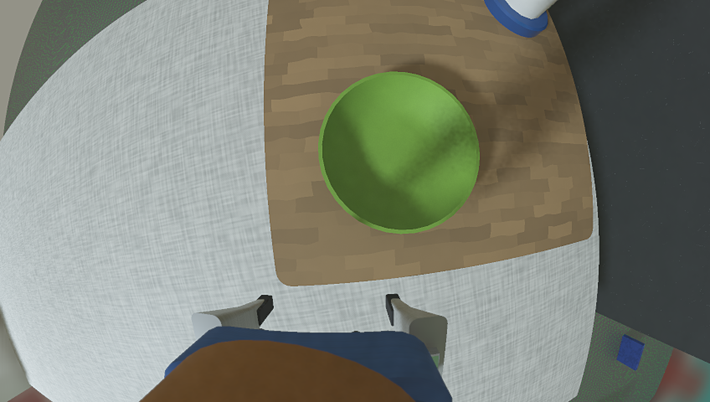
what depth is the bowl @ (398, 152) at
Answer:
About 22.0 cm
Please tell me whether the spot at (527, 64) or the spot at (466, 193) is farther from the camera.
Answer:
The spot at (527, 64)
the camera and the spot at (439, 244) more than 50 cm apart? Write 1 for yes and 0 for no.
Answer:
0
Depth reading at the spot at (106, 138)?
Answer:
About 21.4 cm
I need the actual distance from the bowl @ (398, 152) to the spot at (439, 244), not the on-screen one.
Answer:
About 8.9 cm
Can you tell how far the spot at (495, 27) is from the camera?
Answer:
About 22.6 cm
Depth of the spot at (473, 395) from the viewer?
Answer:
About 23.0 cm
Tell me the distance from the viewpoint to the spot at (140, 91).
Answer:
About 21.5 cm
